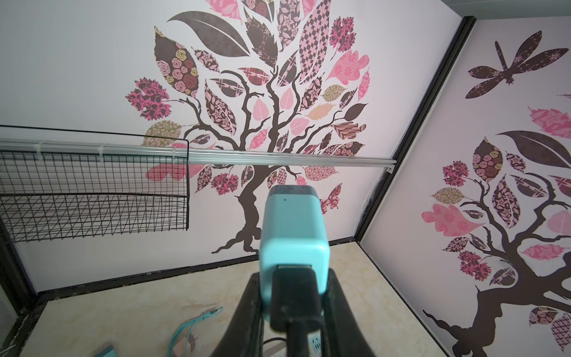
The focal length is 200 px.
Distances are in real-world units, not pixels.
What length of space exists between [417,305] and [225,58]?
1079mm

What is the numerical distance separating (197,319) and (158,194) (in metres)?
0.349

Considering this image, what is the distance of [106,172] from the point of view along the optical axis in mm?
478

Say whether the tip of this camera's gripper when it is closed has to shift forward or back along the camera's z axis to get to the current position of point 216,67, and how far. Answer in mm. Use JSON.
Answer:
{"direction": "forward", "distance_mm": 372}

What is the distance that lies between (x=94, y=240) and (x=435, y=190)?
3.689 feet

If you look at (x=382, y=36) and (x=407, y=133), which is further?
(x=407, y=133)

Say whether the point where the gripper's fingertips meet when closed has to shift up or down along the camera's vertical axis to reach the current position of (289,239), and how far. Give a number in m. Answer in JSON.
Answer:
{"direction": "up", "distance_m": 0.027}

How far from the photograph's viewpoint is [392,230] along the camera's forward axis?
92.0 cm

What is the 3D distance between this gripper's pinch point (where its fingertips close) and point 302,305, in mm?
33

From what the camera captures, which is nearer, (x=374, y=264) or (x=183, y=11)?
(x=183, y=11)

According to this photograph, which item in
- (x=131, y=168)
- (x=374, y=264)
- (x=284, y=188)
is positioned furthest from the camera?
(x=374, y=264)

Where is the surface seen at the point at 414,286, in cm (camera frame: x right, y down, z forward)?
(52.3, 45.6, 83.1)

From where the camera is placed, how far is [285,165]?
70.4cm

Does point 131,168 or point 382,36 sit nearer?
point 131,168

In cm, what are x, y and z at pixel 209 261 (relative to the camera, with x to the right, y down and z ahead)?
(-29.6, 31.8, 74.5)

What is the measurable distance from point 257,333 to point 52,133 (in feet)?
1.936

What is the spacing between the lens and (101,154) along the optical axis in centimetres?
42.4

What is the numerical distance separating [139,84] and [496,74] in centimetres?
99.8

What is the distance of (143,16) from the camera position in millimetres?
378

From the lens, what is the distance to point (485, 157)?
2.108ft

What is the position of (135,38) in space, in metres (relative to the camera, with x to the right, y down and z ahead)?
(-0.300, -0.239, 0.389)

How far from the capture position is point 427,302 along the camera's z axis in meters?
0.785

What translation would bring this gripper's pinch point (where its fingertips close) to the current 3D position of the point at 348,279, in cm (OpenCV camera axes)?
(24.7, 37.1, 72.8)

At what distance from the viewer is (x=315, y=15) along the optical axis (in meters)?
0.496

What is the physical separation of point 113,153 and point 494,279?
109.3cm

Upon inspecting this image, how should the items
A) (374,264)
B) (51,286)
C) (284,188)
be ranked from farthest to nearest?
(374,264)
(51,286)
(284,188)

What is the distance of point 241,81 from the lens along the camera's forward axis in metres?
0.505
